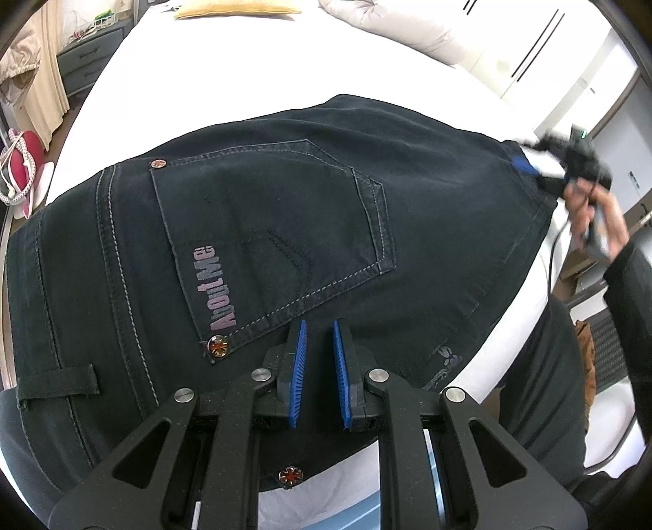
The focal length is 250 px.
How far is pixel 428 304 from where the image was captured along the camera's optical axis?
157 millimetres

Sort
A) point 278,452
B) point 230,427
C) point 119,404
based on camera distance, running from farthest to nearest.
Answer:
1. point 278,452
2. point 119,404
3. point 230,427

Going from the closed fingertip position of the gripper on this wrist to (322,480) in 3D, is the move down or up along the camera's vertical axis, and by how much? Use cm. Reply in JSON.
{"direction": "down", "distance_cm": 9.1}

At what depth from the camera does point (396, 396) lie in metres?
0.068

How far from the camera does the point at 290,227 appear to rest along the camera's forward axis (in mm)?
144

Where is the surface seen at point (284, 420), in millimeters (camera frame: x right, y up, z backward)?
(-10, -47, -66)

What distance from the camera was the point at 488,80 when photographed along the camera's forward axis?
4.608 ft

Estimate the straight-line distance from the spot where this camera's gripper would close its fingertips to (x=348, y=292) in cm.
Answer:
3.0

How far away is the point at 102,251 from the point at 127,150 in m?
0.142

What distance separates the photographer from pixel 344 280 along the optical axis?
14.5 cm

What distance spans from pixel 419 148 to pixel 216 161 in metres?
0.190

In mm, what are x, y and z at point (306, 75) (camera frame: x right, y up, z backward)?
(-14, 293, -310)

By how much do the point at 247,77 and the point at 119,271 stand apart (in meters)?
0.313

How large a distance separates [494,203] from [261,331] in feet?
0.850

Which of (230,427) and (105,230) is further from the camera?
(105,230)

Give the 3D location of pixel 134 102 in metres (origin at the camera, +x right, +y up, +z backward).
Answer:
(-0.226, 0.204, -0.204)

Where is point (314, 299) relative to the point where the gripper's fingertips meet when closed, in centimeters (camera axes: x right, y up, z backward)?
(-0.1, 1.7, -0.5)

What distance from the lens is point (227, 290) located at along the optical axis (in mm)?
120

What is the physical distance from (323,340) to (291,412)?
63 millimetres

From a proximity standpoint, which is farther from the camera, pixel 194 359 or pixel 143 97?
pixel 143 97

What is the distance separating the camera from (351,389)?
76 millimetres

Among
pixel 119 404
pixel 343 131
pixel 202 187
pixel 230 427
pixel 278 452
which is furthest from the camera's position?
pixel 343 131

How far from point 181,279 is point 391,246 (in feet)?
0.420

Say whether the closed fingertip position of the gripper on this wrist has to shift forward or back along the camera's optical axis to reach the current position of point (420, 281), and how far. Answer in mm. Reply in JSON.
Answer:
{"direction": "forward", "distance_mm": 31}

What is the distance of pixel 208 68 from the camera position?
0.267 metres

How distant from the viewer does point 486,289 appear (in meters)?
0.172

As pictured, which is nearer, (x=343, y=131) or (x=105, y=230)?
(x=105, y=230)
